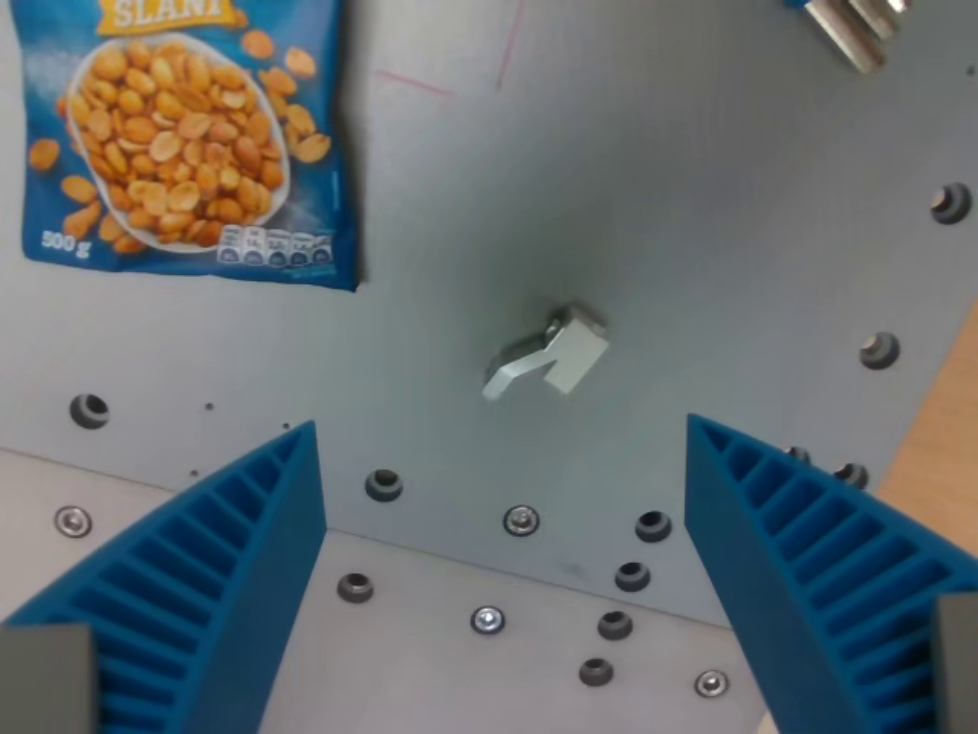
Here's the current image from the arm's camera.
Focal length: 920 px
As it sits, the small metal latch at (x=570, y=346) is twenty-three millimetres tall.
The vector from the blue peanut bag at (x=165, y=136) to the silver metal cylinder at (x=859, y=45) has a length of two hundred seventy-two millimetres.
